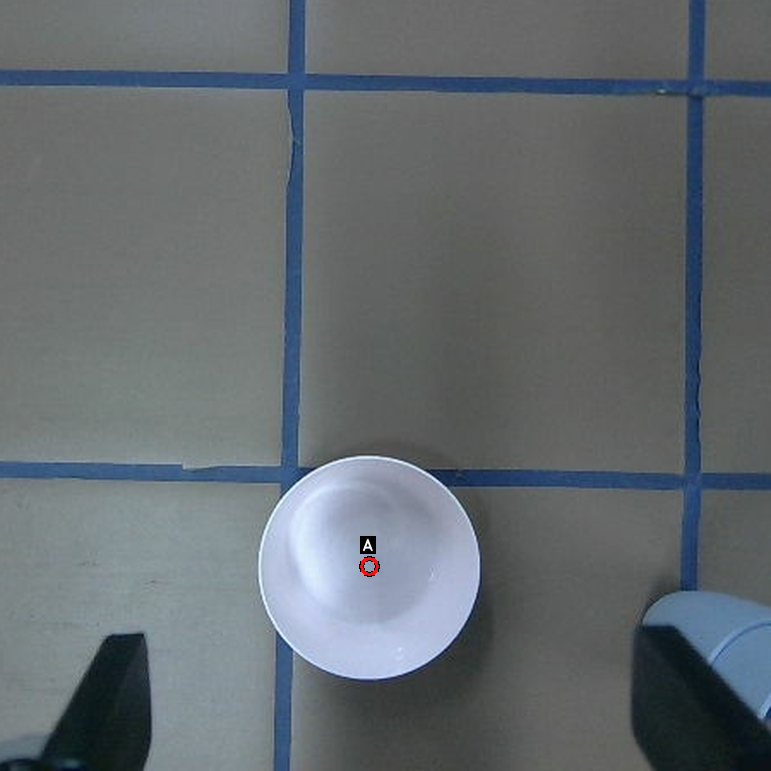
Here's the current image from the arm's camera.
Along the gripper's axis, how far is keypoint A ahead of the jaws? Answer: 302 mm
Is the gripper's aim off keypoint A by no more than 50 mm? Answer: no
